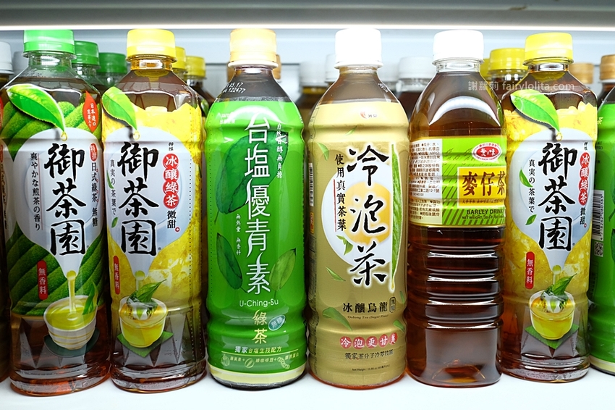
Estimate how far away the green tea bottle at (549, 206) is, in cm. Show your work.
Endpoints: (549, 32), (549, 382)
Physical span ≈ 24.1 cm
Span in the image = 382 - 32 = 350 px
Focal length ≈ 600 px
Distance from the camera = focal length × physical span / span in the image = 600 × 24.1 / 350 = 41.3 cm
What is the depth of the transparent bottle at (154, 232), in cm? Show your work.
Endpoints: (151, 29), (156, 390)
Physical span ≈ 23.9 cm
Span in the image = √((156 - 151)² + (390 - 29)²) = 361 px
Distance from the camera = focal length × physical span / span in the image = 600 × 23.9 / 361 = 39.7 cm
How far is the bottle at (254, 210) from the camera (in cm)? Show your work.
Endpoints: (252, 29), (257, 389)
Physical span ≈ 24.2 cm
Span in the image = √((257 - 252)² + (389 - 29)²) = 360 px
Distance from the camera = focal length × physical span / span in the image = 600 × 24.2 / 360 = 40.3 cm
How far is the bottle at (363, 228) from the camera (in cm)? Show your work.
Endpoints: (356, 27), (356, 387)
Physical span ≈ 24.3 cm
Span in the image = 387 - 27 = 360 px
Distance from the camera = focal length × physical span / span in the image = 600 × 24.3 / 360 = 40.5 cm
